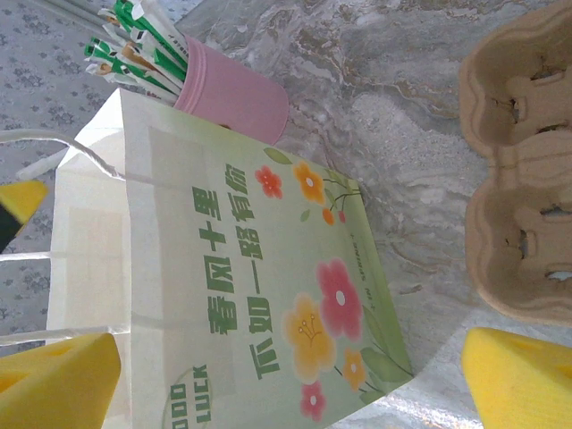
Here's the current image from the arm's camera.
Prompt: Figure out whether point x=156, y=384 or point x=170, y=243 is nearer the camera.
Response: point x=156, y=384

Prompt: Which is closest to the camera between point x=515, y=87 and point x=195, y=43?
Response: point x=515, y=87

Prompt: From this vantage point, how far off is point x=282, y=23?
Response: ~516 mm

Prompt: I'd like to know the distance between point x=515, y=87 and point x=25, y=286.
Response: ~841 mm

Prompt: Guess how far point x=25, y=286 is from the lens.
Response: ~679 mm

